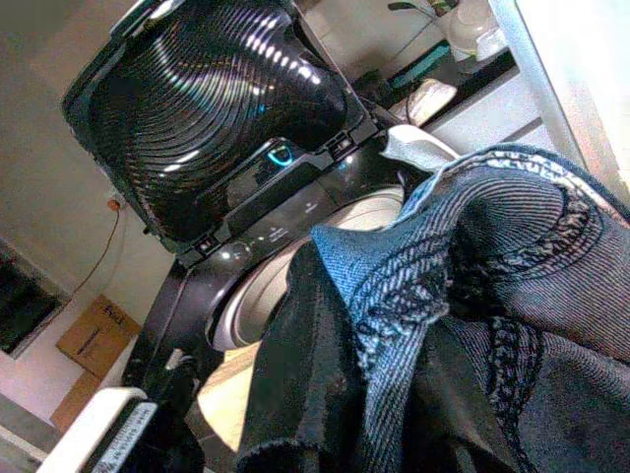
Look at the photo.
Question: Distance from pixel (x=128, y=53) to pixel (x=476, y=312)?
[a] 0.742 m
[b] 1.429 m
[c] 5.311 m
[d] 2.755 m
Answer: [a]

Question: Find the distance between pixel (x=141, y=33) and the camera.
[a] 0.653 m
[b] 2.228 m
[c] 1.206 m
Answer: [a]

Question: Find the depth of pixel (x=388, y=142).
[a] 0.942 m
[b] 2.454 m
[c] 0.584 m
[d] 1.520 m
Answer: [c]

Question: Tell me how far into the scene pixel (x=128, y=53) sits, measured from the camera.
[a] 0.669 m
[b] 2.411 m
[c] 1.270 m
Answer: [a]

